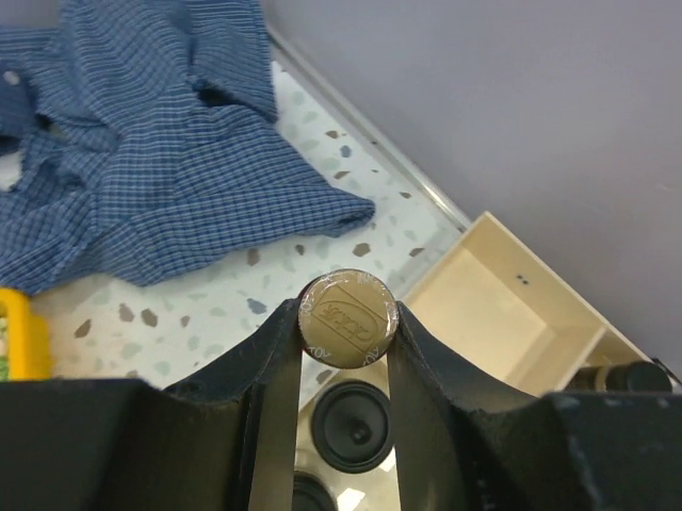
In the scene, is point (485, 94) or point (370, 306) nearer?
point (370, 306)

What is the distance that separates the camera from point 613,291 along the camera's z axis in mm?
419

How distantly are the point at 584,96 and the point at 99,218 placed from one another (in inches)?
15.53

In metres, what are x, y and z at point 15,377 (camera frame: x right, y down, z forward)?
(-0.261, 0.090, 0.323)

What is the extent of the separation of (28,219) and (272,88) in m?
0.273

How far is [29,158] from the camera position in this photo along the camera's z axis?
1.329 feet

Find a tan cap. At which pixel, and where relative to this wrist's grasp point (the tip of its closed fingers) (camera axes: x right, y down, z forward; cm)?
(346, 317), offset (0.1, -0.2, -2.7)

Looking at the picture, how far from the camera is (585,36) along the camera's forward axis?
27.9 cm

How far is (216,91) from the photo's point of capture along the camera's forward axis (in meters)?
0.360

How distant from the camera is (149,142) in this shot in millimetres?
354

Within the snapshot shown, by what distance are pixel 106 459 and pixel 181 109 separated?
363 millimetres

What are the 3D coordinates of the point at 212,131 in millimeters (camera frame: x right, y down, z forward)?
(-118, -113, 360)

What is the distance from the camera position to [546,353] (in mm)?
424

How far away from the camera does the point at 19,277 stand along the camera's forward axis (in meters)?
0.356

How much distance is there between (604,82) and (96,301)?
47.0cm

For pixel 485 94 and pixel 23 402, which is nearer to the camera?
pixel 23 402

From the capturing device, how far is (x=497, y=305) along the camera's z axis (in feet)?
1.449
